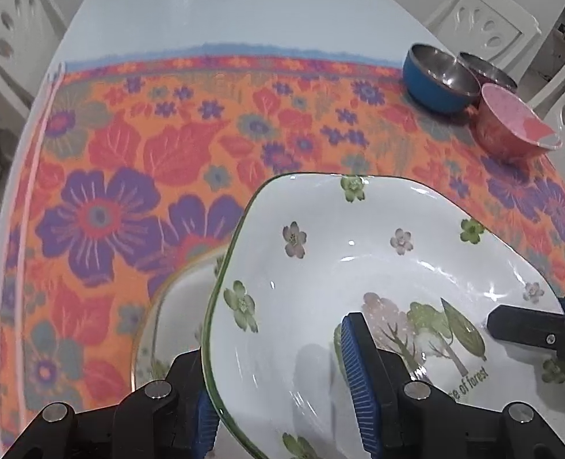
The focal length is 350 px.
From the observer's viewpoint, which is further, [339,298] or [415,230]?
[415,230]

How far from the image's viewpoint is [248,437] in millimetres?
77

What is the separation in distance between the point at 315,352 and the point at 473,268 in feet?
0.382

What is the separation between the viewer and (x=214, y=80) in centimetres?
39.7

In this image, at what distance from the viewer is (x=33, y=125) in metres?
0.319

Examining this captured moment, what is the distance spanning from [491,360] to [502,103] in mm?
472

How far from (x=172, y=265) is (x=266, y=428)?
0.634 ft

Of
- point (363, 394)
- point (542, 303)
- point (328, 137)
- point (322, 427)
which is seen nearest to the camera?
point (363, 394)

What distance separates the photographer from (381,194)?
0.588ft

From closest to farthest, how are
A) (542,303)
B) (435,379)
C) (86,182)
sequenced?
(435,379) → (542,303) → (86,182)

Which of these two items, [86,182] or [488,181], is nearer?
[86,182]

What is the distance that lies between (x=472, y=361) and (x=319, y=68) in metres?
0.429

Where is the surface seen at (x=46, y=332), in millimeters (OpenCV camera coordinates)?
(-172, 74, 208)

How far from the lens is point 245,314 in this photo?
0.109 meters

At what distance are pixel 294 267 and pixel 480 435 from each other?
9.6cm

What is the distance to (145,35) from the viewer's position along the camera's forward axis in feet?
1.490

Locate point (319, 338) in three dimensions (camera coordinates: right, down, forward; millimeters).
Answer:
(14, 43, 135)

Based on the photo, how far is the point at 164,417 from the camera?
0.234 ft

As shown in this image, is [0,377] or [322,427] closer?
[322,427]

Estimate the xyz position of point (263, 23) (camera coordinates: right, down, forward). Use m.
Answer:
(-0.034, -0.353, 0.533)

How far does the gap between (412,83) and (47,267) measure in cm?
47.7

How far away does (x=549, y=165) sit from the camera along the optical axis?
46.7 centimetres

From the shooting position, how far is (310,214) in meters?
0.155
